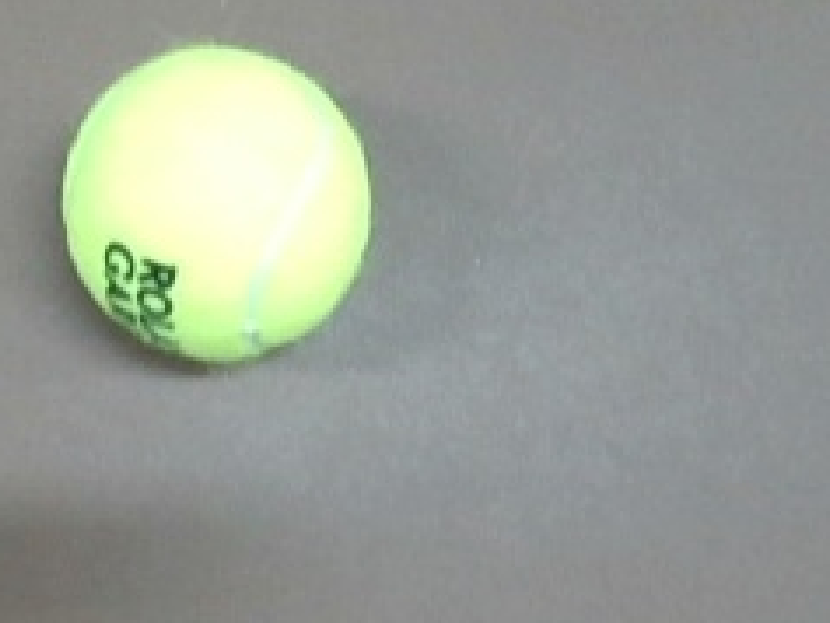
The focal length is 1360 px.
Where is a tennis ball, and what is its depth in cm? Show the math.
Position in the image: (215, 176)
Opposite edges: (217, 47), (217, 362)
Size in the image = 362 - 47 = 315 px
True size ~ 6.6 cm
Depth = focal length * true size / size in the image = 1360 * 6.6 / 315 = 28.5 cm
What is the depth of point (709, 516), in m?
0.338
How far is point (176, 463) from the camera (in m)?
0.332
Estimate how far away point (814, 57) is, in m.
0.336
